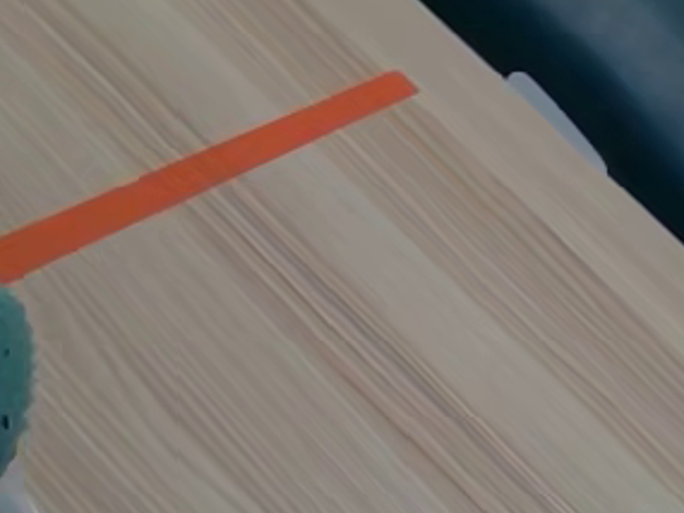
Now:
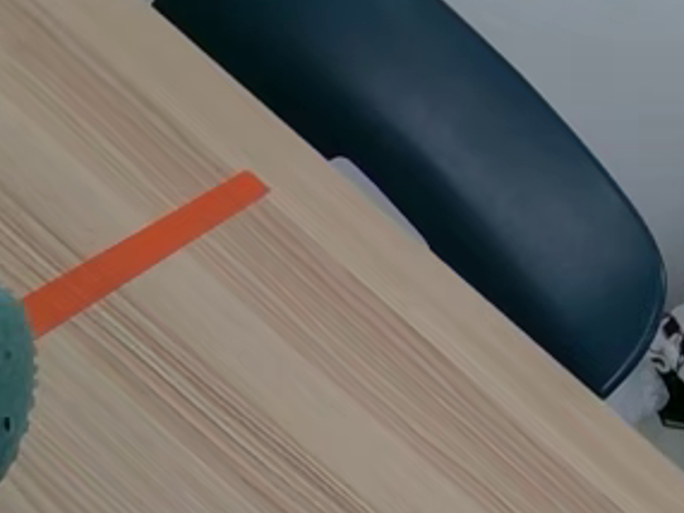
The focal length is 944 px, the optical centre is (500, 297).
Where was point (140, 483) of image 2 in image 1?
[230, 365]
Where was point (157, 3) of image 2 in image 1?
out of view
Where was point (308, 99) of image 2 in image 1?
[478, 5]
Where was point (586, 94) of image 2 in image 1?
out of view
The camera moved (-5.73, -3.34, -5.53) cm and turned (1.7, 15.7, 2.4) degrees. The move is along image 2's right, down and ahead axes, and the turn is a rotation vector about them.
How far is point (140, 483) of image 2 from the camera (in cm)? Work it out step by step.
Match in image 1: (230, 365)
Lens distortion: small
Corrected for the turn = (230, 365) rotated by (-1.7, -15.7, -2.4) degrees = (-79, 423)
Disparity in x = -79 - 140 = -219 px
Pixels from centre = -79 - 500 = -579 px
Depth = (focal length × move right - pixels from centre × move ahead) / disparity = (944 × (-5.73) - (-579) × (-5.53)) / (-219) = (-5409.12 - 3201.87) / (-219) = -8610.99 / (-219) = 39.3 cm
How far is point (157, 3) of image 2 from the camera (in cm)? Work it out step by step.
Match in image 1: out of view, so can't triangulate
Depth by eye ≈ 66.7 cm
